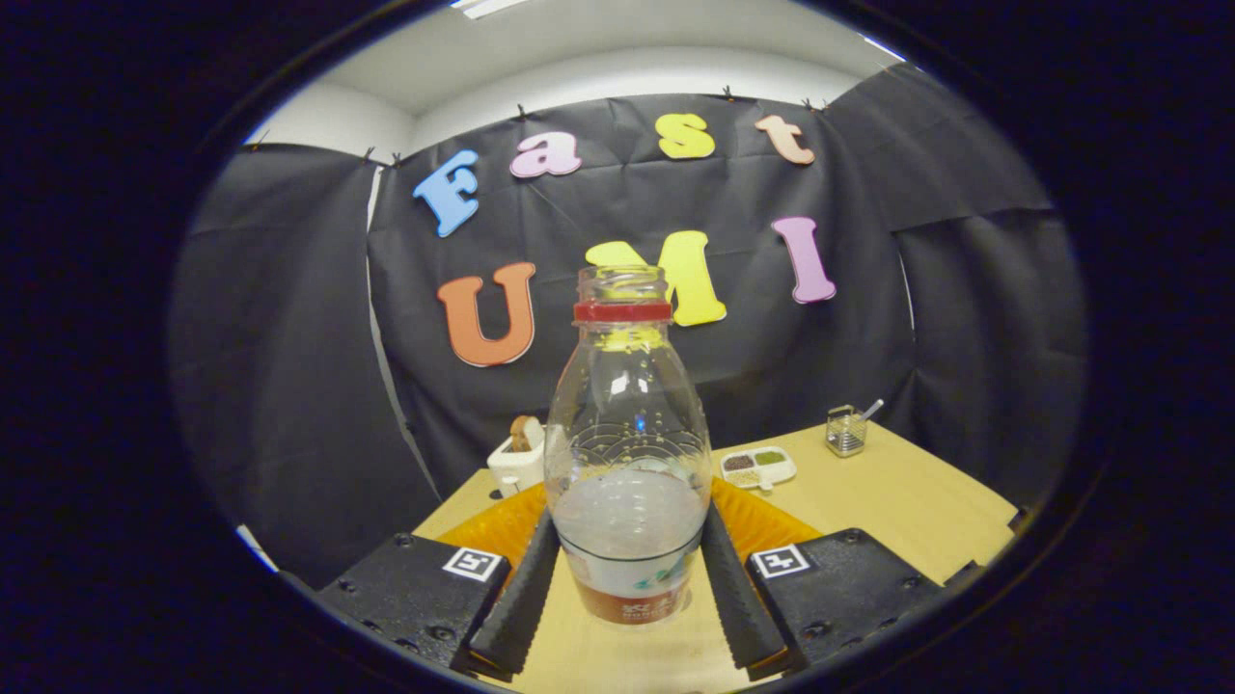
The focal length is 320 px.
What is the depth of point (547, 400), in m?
0.82
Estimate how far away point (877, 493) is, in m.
0.39
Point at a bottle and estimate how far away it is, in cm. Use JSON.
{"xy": [628, 449], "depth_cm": 9.4}
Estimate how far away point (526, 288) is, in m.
0.81
